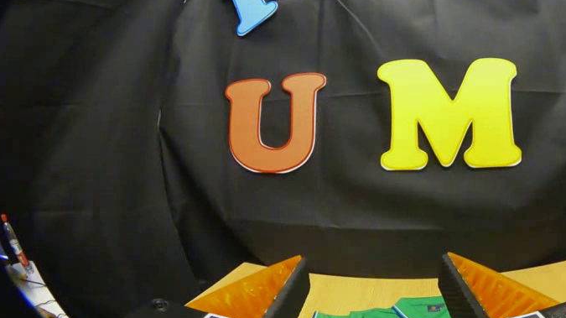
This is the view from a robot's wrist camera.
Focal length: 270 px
The counter at [348, 293] is how far from the camera? Use m. Digits only.
=> 0.550
Checking: how far is point [257, 83] from my camera right now? Use m. Digits only.
=> 0.730
Would you say point [376, 138] sits under 0.2 m away from the camera? True or false?
=> False.
whats closer to the camera point [166, 127] or point [396, 100]
=> point [396, 100]
Tell me how far into the scene point [547, 7] sits, measured from the camera. Use m. Digits only.
=> 0.335
which one closer to camera, point [188, 95] or point [473, 82]?
=> point [473, 82]
What's the spatial distance between point [396, 100] and the counter at [348, 293]? Use m. Digits only.
=> 0.527
